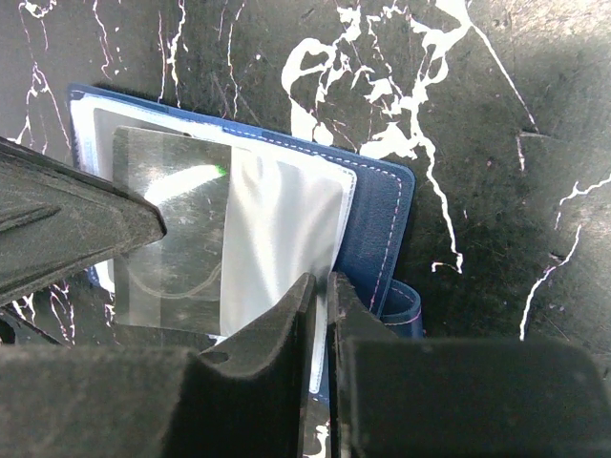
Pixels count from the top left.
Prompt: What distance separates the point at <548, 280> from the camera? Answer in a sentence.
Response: From the look of it, the point at <548, 280> is 0.118 m from the camera.

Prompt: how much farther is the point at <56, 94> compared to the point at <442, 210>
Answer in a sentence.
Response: The front-to-back separation from the point at <442, 210> back to the point at <56, 94> is 0.078 m.

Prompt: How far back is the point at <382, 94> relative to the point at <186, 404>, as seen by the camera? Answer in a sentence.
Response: The additional distance from the camera to the point at <382, 94>, beyond the point at <186, 404>, is 0.085 m.

